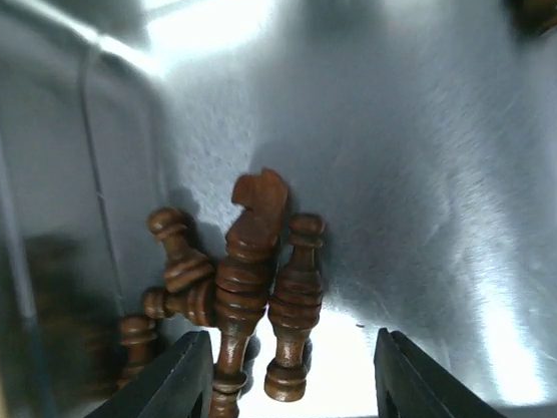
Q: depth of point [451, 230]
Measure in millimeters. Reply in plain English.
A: Roughly 125 mm.
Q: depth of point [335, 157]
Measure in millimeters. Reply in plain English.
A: Roughly 133 mm.
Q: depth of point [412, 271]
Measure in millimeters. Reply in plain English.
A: Roughly 128 mm.
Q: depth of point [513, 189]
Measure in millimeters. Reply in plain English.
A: Roughly 121 mm.
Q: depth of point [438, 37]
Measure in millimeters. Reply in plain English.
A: Roughly 125 mm.
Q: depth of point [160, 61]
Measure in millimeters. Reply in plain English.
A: Roughly 147 mm.
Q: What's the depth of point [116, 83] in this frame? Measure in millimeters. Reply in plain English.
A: It's about 151 mm away.
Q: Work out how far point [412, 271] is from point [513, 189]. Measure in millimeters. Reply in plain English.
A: I'd say 40 mm.
